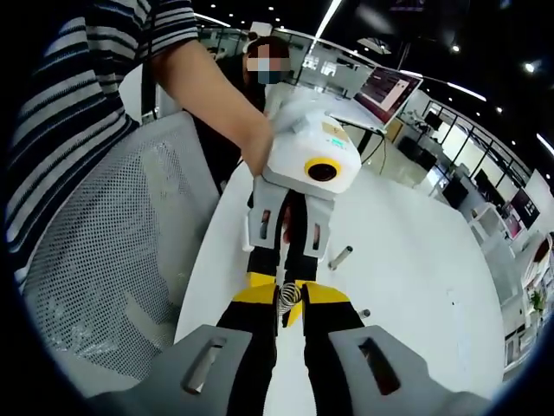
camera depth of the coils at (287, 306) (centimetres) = 11.3
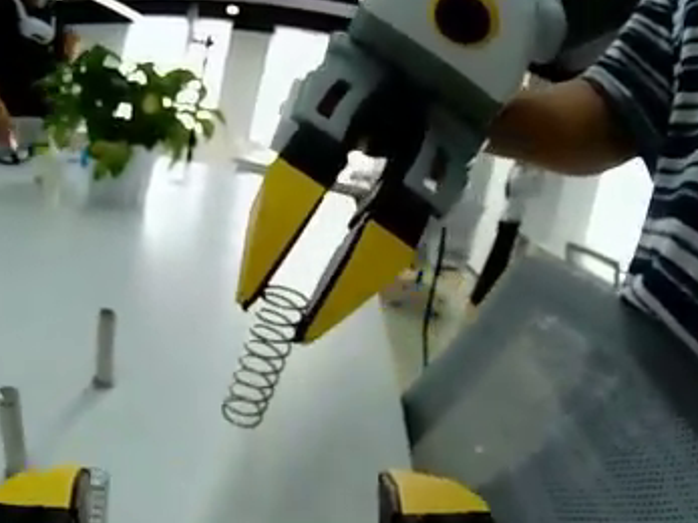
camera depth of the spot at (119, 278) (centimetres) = 43.4
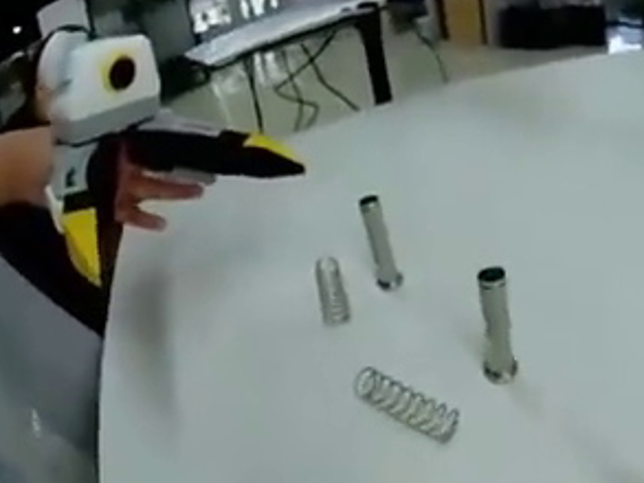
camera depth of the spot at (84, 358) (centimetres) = 32.2
